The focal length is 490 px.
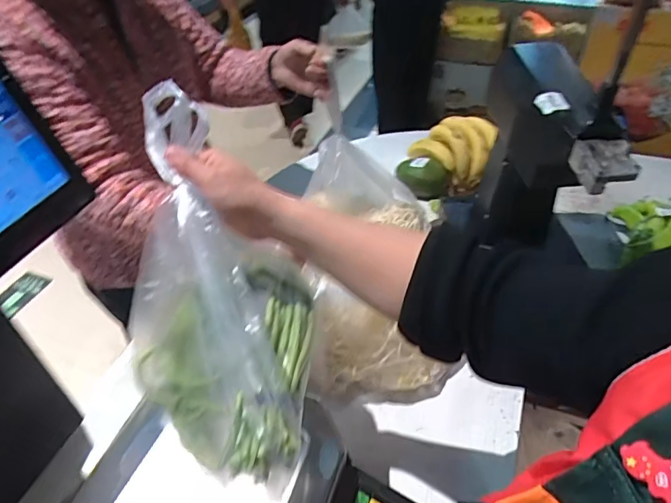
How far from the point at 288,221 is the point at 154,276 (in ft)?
0.456

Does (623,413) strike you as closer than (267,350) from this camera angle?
Yes

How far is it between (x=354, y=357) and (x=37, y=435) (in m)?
0.397

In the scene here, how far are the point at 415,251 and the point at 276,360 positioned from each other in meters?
0.163

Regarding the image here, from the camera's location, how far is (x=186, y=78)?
0.909 m

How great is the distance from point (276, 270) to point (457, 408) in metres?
0.370

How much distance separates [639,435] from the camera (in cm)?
22.5

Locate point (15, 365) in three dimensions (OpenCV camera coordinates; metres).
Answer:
(-0.326, 0.116, 0.495)

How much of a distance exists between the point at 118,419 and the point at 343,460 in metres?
0.248

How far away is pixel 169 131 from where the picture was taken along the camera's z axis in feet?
1.509

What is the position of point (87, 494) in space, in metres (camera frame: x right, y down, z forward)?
(-0.249, 0.244, 0.486)

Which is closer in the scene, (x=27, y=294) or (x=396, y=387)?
(x=396, y=387)

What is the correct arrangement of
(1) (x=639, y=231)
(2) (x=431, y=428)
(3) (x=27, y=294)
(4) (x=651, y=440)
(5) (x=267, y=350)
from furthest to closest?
(3) (x=27, y=294) → (1) (x=639, y=231) → (2) (x=431, y=428) → (5) (x=267, y=350) → (4) (x=651, y=440)

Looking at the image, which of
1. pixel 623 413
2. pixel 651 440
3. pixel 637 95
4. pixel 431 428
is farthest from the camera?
pixel 637 95

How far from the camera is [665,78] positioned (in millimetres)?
1676

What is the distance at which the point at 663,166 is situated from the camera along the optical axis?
95.1cm

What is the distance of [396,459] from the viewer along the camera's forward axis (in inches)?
26.69

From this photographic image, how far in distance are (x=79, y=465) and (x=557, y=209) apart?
90.7cm

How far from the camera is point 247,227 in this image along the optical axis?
1.520 feet

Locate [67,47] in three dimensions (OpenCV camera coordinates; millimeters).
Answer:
(-371, -283, 672)

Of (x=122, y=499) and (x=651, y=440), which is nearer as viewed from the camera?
(x=651, y=440)

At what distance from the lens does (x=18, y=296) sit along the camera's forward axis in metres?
1.943

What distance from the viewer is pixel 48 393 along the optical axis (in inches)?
21.41
